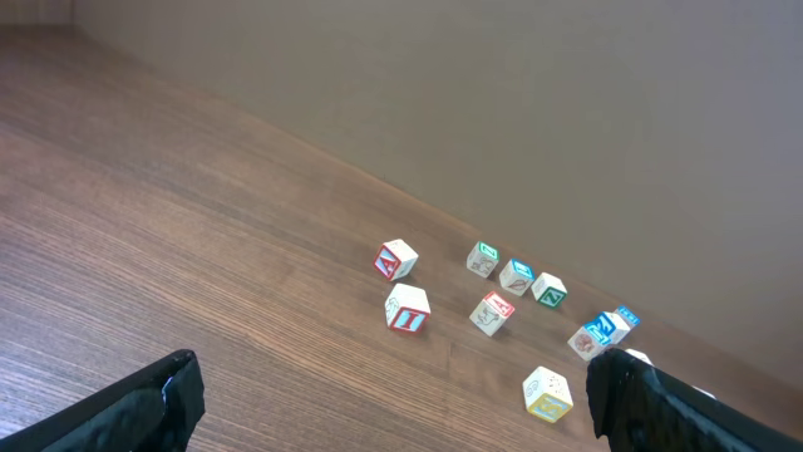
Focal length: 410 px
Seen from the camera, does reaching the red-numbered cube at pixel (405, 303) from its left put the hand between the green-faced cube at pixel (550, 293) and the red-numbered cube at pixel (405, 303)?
no
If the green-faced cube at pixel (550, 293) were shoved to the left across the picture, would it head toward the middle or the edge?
the middle
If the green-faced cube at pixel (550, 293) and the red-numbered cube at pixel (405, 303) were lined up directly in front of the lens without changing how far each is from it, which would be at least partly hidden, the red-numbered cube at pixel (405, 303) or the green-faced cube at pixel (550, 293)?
the green-faced cube
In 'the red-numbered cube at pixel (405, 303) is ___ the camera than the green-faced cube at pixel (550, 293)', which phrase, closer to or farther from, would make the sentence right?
closer to
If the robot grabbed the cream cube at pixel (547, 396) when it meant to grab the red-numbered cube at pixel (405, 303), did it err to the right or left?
right
